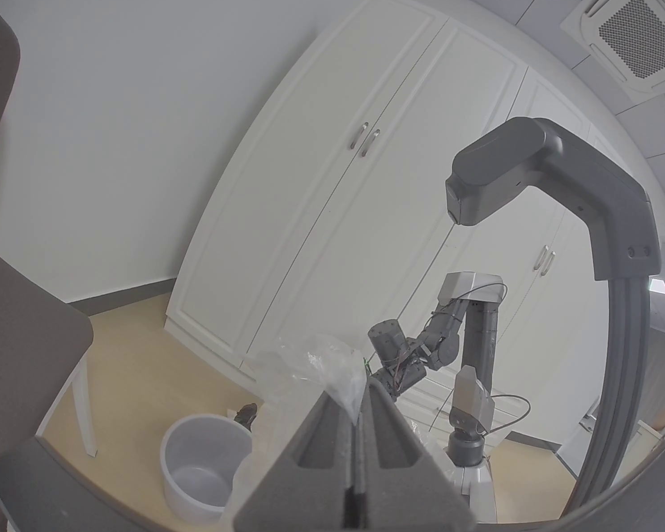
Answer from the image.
What distance is the spot at x=297, y=172 from the camera at? -> About 74.3 centimetres
What is the Euclidean distance between the spot at x=367, y=228 and the spot at x=408, y=232? -> About 13.3 centimetres
Depth-wise, the spot at x=344, y=182 or the spot at x=196, y=198: which comes first? -> The spot at x=344, y=182
Is distance camera to the spot at x=408, y=232 smaller than 100 centimetres? Return a boolean. -> True
Is the spot at x=367, y=228 farther from the camera than the spot at x=144, y=269, or is it the other way around? -> The spot at x=144, y=269
For this image, determine the depth of the spot at x=404, y=187. -> About 69.9 centimetres
